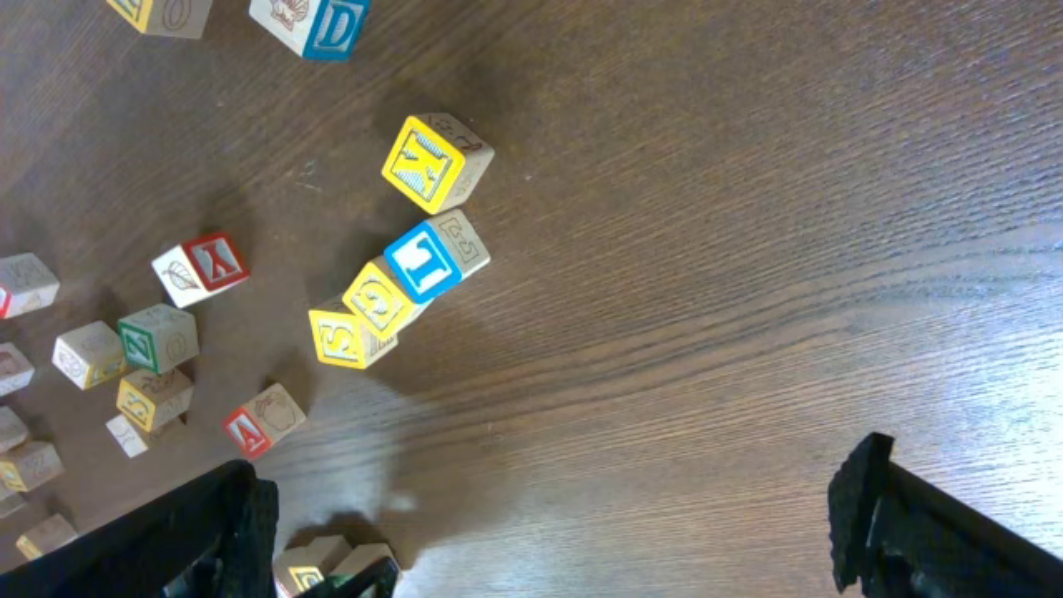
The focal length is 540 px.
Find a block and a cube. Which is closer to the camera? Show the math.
Block: at (156, 331), depth ≈ 33.0 cm
Cube: at (27, 281), depth ≈ 37.9 cm
Compare the depths: 33.0 < 37.9
Closer to the camera: block
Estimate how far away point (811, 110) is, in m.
0.194
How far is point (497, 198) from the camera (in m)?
0.249
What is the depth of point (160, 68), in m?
0.293
